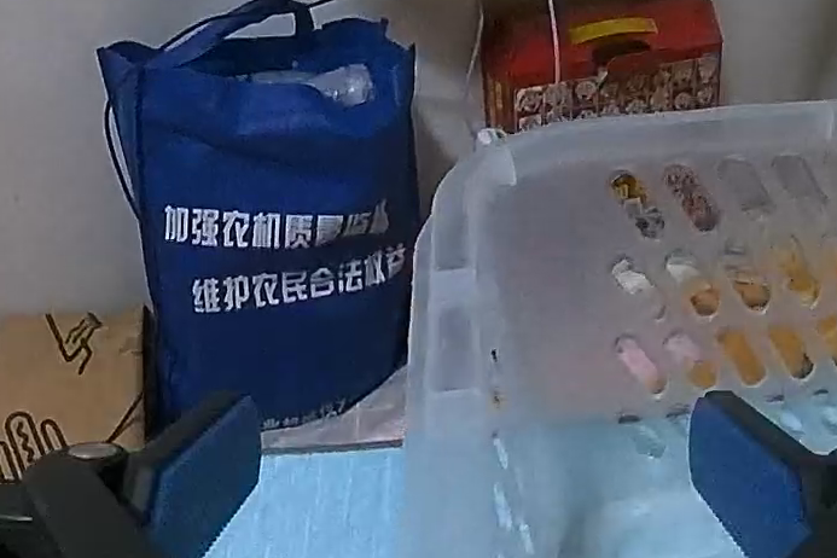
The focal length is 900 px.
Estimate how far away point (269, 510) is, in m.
0.298
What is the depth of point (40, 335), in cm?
80.8
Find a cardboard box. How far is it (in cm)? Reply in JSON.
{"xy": [1, 396], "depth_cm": 75.6}
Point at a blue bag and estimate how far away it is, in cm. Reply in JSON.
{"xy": [279, 203], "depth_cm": 71.8}
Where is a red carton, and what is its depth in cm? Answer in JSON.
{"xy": [605, 70], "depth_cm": 91.8}
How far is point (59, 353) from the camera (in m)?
0.796
